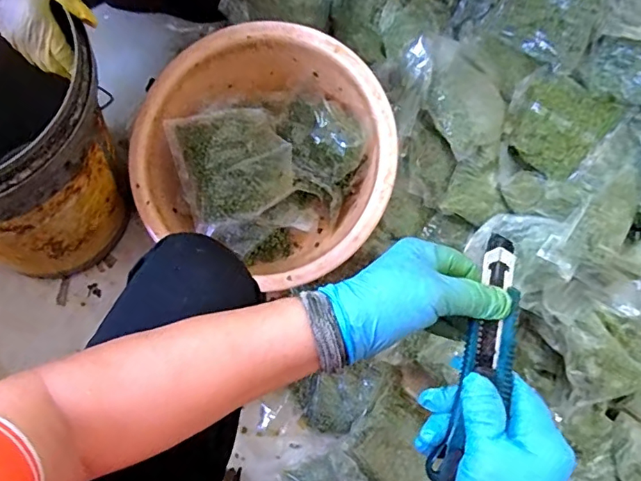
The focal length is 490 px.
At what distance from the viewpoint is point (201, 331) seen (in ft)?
1.033

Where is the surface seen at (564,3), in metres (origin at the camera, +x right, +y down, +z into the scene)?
(0.383, -0.376, 0.914)

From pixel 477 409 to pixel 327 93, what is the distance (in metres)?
0.600

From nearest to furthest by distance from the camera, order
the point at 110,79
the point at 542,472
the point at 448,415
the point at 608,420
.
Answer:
1. the point at 542,472
2. the point at 448,415
3. the point at 608,420
4. the point at 110,79

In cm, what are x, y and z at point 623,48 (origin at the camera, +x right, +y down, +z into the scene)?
(46.1, -29.2, 88.8)

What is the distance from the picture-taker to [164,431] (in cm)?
30.0

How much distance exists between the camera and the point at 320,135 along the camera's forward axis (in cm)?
75.3

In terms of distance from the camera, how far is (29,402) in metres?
0.267

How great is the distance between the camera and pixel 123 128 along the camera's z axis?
0.895 m

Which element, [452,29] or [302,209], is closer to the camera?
[302,209]

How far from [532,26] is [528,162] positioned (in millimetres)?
229

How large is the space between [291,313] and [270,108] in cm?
55.3

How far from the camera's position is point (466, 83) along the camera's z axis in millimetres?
846

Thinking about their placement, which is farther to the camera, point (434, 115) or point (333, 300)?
point (434, 115)

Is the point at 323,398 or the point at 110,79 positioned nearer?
the point at 323,398

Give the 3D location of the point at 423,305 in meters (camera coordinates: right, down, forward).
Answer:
(0.062, 0.044, 0.323)

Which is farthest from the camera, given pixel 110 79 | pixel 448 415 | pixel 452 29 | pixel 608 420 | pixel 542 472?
pixel 452 29

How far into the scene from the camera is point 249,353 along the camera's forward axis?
1.019 ft

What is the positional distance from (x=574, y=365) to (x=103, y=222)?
0.718 metres

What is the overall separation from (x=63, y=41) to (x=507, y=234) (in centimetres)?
67.7

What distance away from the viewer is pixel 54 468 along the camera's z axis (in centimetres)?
27.3

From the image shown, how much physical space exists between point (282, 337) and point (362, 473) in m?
0.485

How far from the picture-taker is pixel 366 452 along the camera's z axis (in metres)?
0.716
